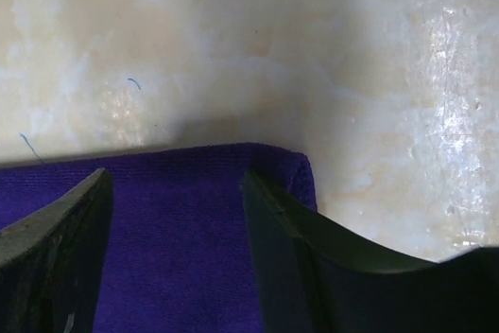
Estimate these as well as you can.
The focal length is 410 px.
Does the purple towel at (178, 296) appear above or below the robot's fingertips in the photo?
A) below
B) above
A

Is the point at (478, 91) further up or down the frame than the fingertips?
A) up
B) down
A

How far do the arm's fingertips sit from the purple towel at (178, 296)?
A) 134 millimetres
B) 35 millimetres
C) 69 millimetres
C

